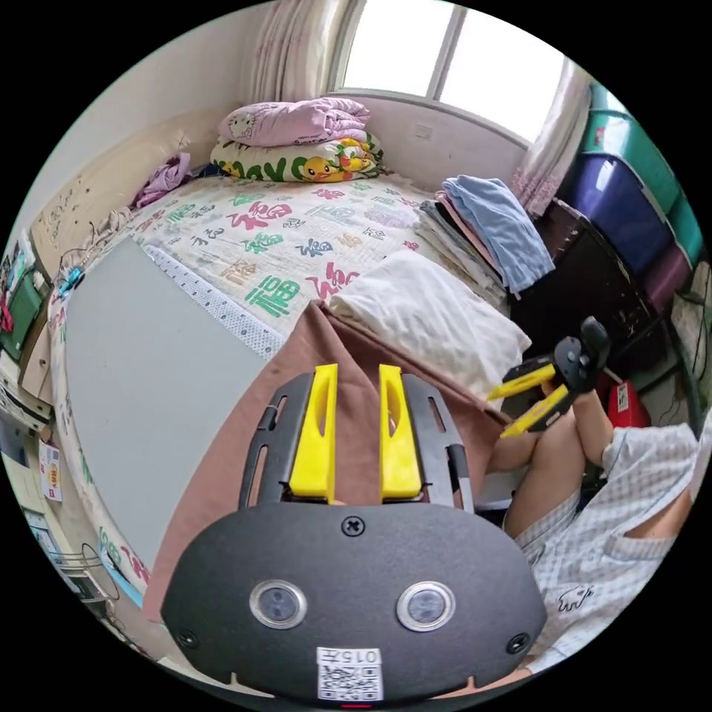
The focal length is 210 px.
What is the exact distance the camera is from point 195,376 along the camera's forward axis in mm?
299

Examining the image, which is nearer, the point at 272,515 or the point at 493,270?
the point at 272,515

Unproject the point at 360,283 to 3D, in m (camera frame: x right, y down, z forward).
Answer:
(0.002, -0.152, 0.389)

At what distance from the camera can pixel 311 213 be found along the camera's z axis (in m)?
0.616

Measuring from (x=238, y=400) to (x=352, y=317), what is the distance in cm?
23.1

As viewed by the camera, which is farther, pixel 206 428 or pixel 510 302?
pixel 510 302

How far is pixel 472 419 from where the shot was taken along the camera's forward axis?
1.048 ft

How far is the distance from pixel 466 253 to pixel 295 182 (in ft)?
3.017

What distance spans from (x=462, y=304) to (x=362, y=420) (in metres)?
0.324

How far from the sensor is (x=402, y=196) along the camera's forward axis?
2.801 feet

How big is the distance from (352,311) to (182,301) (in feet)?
1.343

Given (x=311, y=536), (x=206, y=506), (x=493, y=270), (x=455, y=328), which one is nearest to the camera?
(x=311, y=536)

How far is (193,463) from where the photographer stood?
0.237 m

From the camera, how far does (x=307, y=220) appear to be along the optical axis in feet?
1.930

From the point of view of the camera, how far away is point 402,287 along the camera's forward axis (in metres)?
0.397

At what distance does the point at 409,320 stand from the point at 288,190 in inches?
35.86

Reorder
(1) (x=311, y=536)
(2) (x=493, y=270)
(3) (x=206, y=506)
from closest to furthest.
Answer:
(1) (x=311, y=536), (3) (x=206, y=506), (2) (x=493, y=270)

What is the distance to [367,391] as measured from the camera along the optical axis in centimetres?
30.1

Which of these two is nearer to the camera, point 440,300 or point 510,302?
point 440,300

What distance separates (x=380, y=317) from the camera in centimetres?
34.8

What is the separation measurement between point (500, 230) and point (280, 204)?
30.98 inches

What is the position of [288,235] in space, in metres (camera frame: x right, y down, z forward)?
(-0.208, -0.374, 0.532)

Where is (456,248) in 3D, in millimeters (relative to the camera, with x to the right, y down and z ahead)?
(320, -371, 578)
